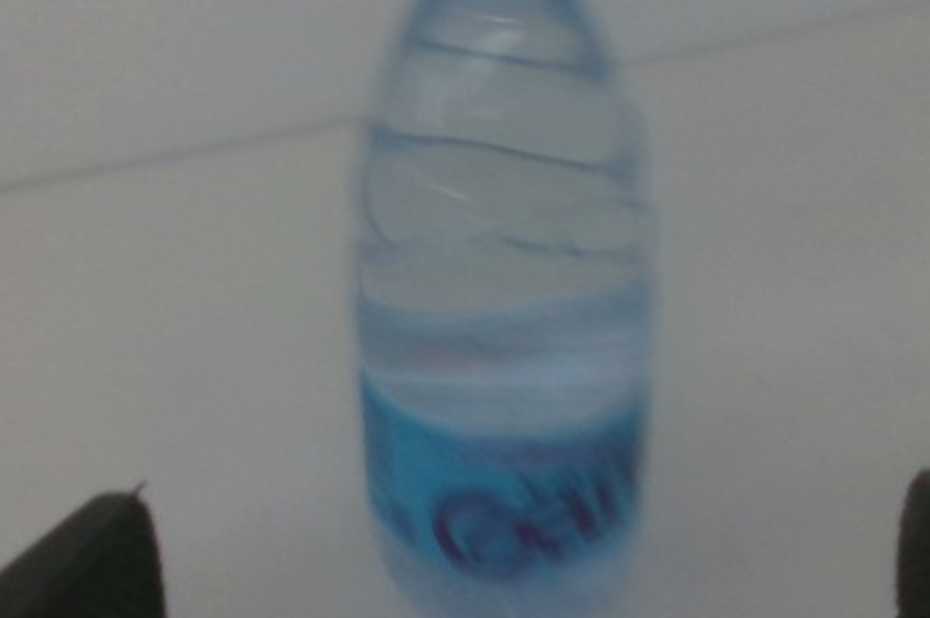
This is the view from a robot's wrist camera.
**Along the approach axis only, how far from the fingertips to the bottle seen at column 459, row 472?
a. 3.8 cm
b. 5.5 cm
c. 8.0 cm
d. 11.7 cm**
d

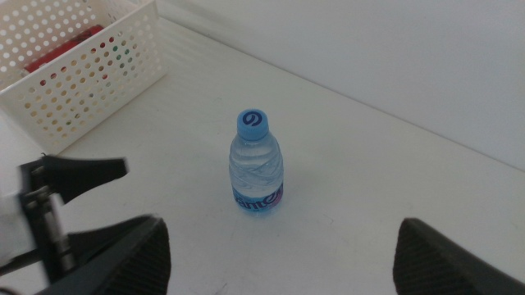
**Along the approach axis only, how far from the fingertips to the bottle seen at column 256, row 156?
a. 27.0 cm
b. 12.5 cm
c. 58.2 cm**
a

